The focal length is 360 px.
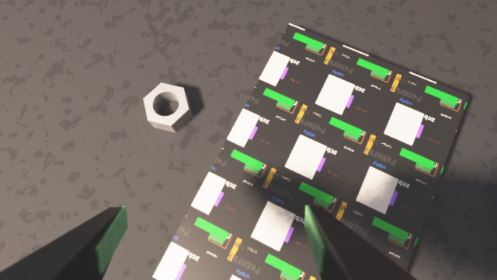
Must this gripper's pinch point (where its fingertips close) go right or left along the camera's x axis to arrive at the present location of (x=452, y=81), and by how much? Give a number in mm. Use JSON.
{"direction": "right", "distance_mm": 180}

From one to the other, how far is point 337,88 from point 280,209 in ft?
0.34

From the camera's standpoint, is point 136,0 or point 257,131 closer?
point 257,131

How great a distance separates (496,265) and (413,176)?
0.271 feet

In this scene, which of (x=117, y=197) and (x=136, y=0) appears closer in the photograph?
(x=117, y=197)

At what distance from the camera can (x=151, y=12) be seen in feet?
1.07

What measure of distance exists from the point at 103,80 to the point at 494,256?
0.33 m

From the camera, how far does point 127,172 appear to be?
283 mm

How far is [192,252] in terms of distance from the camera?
248 millimetres

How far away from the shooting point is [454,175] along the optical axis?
0.27 meters

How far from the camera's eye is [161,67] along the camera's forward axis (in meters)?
0.31

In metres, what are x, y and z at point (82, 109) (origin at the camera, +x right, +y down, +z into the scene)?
(-0.136, -0.025, 0.300)

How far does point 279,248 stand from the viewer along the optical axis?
247 millimetres

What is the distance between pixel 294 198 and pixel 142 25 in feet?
0.66

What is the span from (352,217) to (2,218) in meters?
0.26

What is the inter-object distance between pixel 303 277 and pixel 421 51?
20.6 centimetres

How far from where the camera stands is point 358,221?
0.821ft

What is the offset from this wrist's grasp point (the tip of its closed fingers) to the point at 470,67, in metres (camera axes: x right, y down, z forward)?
(0.196, -0.094, 0.130)

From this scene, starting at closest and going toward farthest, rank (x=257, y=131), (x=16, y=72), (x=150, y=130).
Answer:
(x=257, y=131), (x=150, y=130), (x=16, y=72)

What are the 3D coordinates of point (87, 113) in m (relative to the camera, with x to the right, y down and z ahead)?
(-0.132, -0.022, 0.299)

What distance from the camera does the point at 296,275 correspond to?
0.24 m

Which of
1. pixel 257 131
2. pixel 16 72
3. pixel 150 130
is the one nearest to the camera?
pixel 257 131

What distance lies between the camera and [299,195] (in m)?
0.26

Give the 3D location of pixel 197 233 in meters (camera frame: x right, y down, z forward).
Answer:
(-0.036, 0.065, 0.252)

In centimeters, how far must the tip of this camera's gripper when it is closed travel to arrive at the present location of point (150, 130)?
14.7
